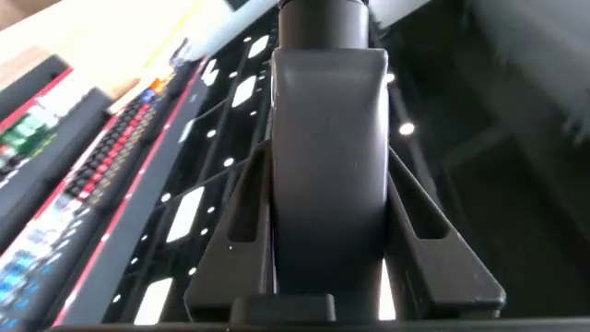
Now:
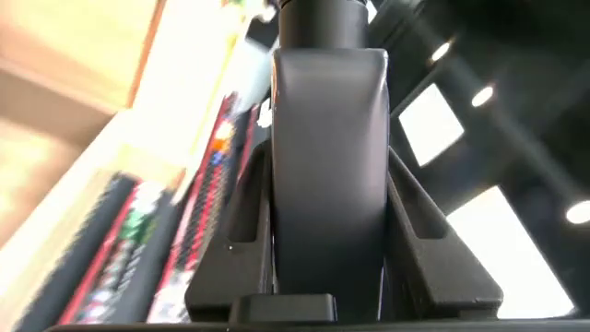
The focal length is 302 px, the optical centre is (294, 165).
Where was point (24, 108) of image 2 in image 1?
out of view
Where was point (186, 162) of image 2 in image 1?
[139, 75]
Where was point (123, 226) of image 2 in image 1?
[11, 129]
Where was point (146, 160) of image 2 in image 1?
[95, 56]
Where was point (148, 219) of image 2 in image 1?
[45, 133]
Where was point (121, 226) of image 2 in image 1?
[9, 128]
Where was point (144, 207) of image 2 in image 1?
[43, 118]
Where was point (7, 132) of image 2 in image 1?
out of view
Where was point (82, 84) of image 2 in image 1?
out of view
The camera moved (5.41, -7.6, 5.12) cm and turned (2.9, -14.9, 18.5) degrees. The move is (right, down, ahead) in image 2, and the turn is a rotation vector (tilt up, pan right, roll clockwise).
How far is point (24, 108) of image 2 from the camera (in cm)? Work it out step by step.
Same point in image 1: out of view, so can't triangulate
Estimated depth ≈ 62.8 cm
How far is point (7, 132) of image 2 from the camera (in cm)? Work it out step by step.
Same point in image 1: out of view, so can't triangulate
Estimated depth ≈ 62.3 cm
